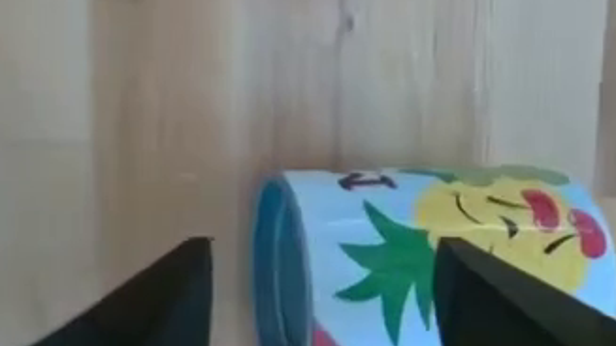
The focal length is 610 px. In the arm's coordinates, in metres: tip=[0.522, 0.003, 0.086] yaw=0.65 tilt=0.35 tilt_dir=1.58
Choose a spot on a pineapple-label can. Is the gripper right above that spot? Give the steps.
Pineapple-label can: pixel (364, 256)
Going straight down, the gripper lands at: (245, 196)
Error right in the picture ~ 0.017 m
Error up in the picture ~ -0.007 m
Picture right, in the arm's axes = (cos(yaw), sin(yaw)) = (cos(0.65), sin(0.65)) = (0.796, 0.605)
Picture up, in the arm's axes = (-sin(yaw), cos(yaw)) = (-0.605, 0.796)
Move = error right * picture right + error up * picture up = 0.017 * (0.796, 0.605) + (-0.007) * (-0.605, 0.796) = (0.018, 0.005) m
New position = tip + move = (0.522, 0.003) + (0.018, 0.005) = (0.540, 0.008) m
Length of the move = sqrt(0.018**2 + 0.005**2) = 0.019 m
Lined up (within 0.02 m)? 0.019 < 0.02, so yes
